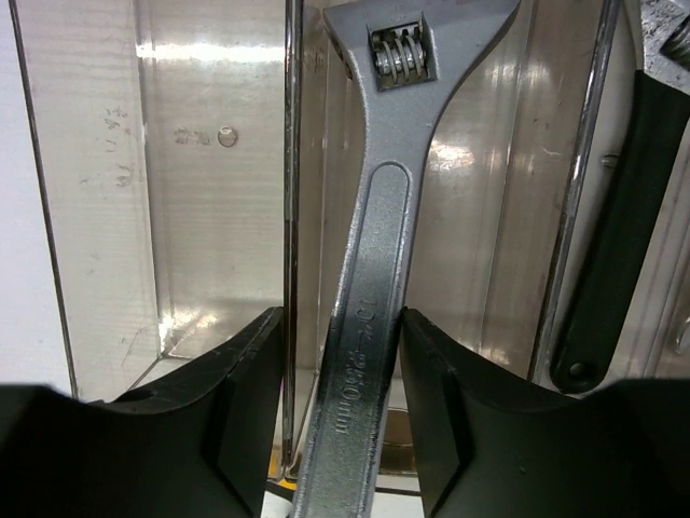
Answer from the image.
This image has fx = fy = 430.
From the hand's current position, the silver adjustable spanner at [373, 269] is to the right.
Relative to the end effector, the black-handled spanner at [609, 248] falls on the right.
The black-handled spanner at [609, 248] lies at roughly 173 mm from the camera.
